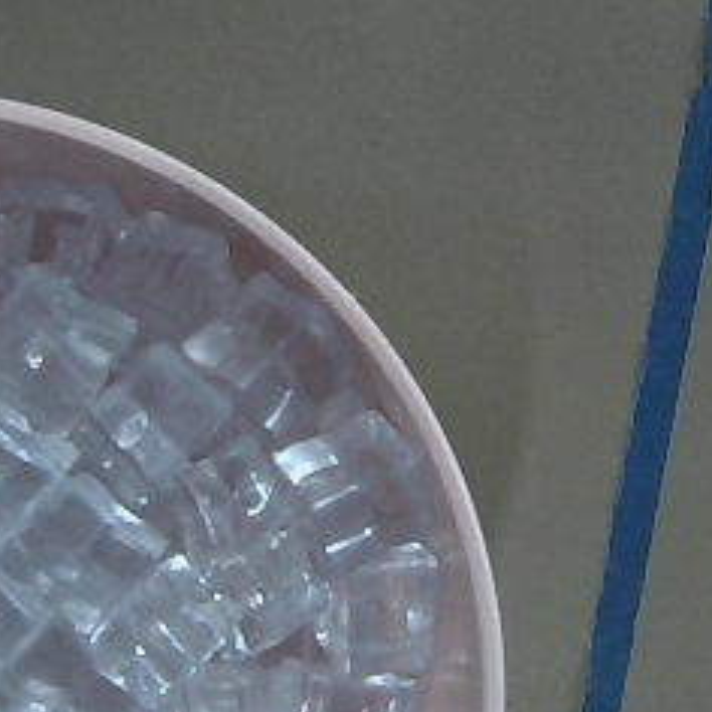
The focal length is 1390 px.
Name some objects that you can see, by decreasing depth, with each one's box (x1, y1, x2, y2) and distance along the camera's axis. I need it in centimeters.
- clear plastic cube: [314, 543, 440, 676], 27.8 cm
- clear plastic cube: [275, 410, 437, 576], 27.3 cm
- clear plastic cube: [84, 555, 235, 709], 27.3 cm
- clear plastic cube: [184, 275, 359, 443], 27.1 cm
- clear plastic cube: [87, 211, 235, 341], 27.1 cm
- clear plastic cube: [0, 474, 166, 634], 27.0 cm

